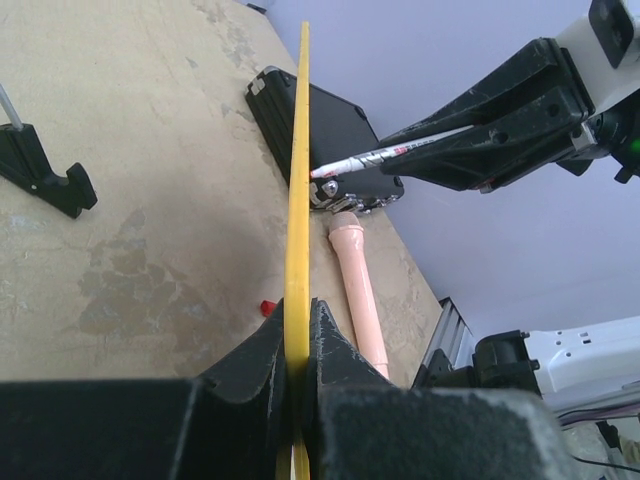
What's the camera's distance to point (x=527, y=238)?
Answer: 28.5 inches.
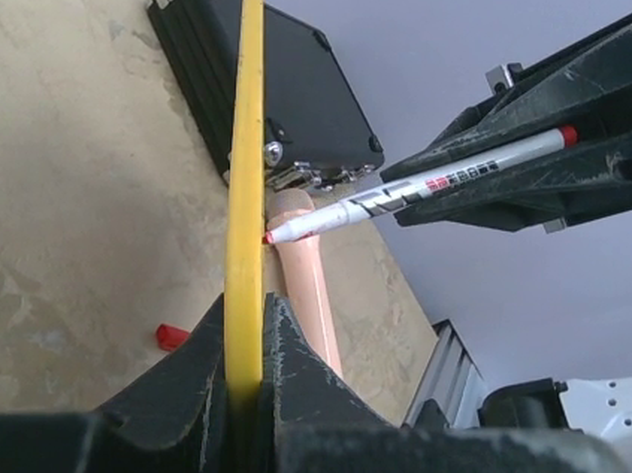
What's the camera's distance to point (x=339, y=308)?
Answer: 23.5 inches.
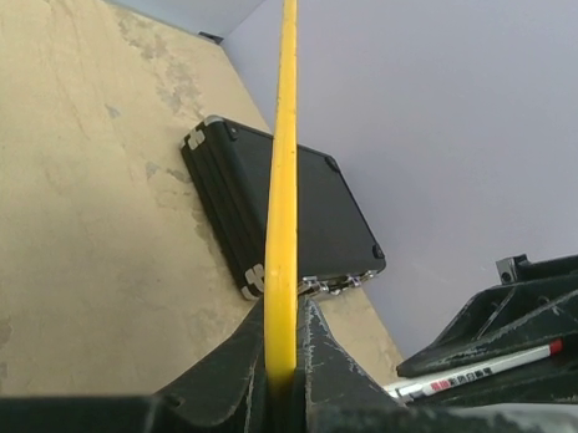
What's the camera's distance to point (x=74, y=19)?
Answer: 21.7 inches.
